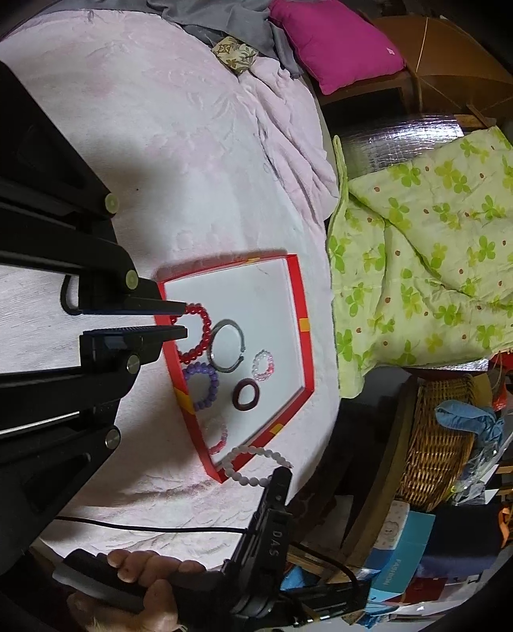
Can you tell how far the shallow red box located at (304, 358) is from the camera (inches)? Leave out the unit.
17.5
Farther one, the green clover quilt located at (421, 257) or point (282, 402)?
green clover quilt located at (421, 257)
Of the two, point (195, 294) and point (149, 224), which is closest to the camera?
point (149, 224)
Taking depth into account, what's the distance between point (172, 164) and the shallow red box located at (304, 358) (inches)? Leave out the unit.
15.3
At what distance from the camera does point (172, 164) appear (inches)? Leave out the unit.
9.7
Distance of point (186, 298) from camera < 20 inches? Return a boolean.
true
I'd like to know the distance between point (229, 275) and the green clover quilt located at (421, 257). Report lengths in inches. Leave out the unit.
29.6
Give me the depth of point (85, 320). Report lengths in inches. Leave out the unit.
7.2
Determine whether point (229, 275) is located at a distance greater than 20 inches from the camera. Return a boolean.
false
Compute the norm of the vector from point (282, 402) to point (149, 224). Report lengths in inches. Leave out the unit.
13.9
